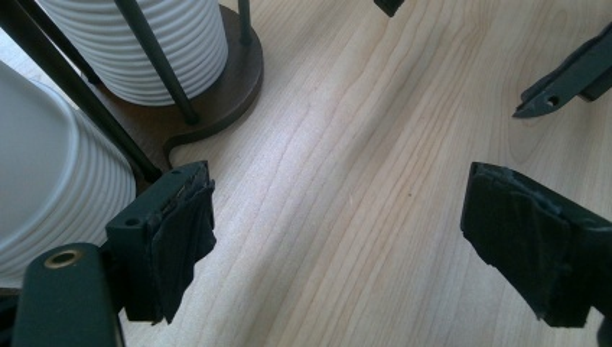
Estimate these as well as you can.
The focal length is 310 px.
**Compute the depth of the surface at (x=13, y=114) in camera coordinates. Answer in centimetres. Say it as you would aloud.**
nine centimetres

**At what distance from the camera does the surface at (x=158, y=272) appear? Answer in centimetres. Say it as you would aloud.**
seven centimetres

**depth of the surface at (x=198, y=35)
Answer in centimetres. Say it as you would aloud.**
fifteen centimetres

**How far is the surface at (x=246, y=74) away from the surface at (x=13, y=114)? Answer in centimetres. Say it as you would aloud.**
twelve centimetres

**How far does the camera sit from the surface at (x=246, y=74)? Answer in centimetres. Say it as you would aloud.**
nineteen centimetres

